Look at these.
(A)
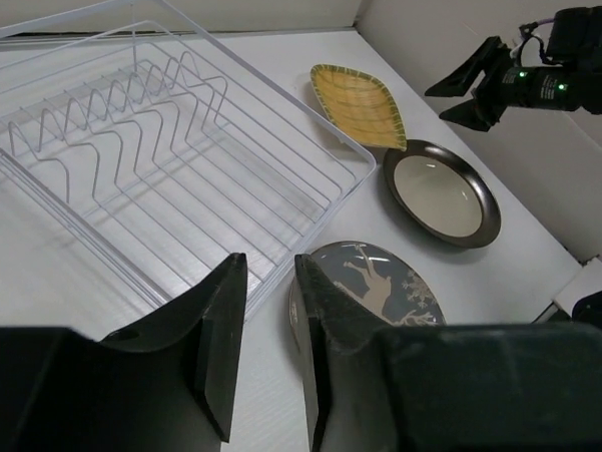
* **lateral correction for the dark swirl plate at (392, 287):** right
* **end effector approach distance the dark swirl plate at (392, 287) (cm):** 16.9
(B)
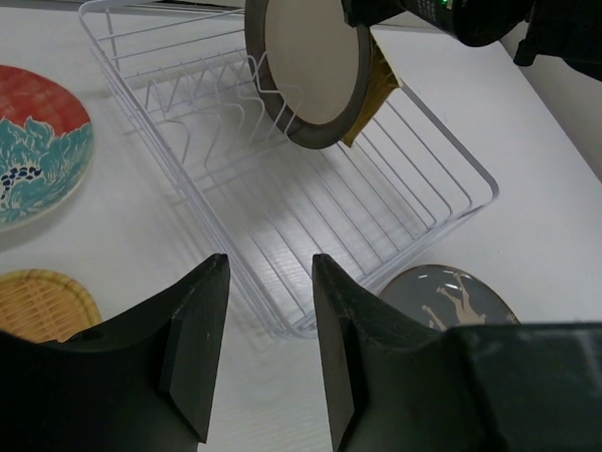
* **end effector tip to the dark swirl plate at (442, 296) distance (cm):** 38.2
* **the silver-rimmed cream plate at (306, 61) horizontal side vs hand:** right
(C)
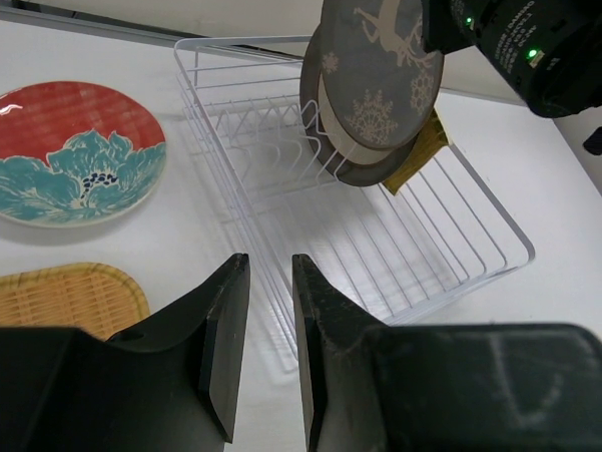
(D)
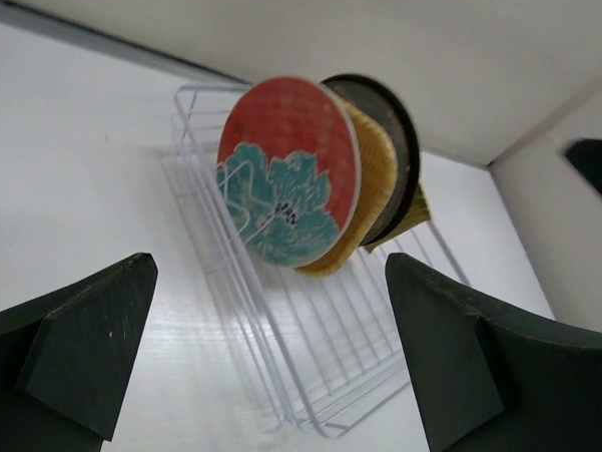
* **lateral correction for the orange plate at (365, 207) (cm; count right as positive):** 9.1
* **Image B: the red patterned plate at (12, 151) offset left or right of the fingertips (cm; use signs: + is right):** -27.9
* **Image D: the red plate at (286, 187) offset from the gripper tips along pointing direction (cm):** 22.0
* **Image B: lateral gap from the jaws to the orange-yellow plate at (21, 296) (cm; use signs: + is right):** -22.6
